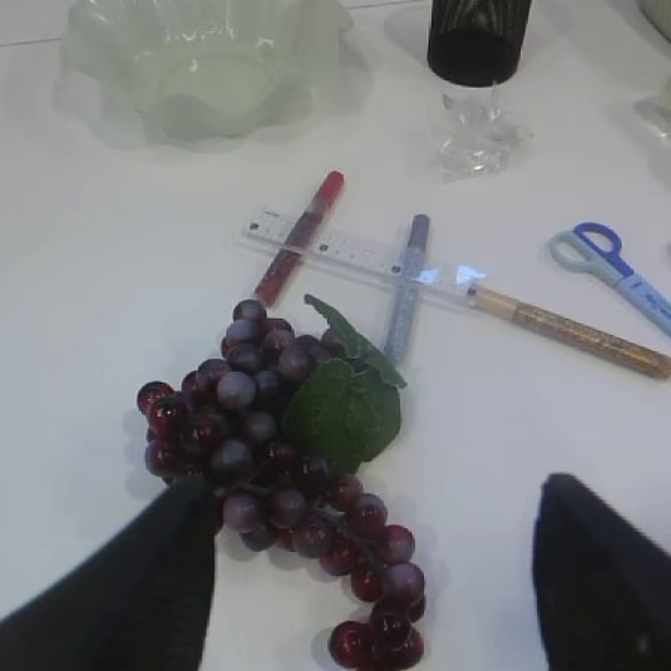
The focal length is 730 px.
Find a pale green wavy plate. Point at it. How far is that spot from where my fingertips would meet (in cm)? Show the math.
Where the fingertips would meet: pixel (374, 525), depth ~ 12.0 cm
Pale green wavy plate: pixel (204, 61), depth ~ 62.6 cm
Forward = object depth - fingertip depth = 62.6 - 12.0 = 50.6 cm
Right of the fingertips ~ -13.5 cm
Down from the fingertips ~ -26.2 cm
Total distance = sqrt(forward**2 + right**2 + down**2) = sqrt(50.6**2 + (-13.5)**2 + (-26.2)**2) = 58.6 cm
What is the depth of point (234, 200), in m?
0.519
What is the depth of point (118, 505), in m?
0.372
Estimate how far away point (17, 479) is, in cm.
37.9
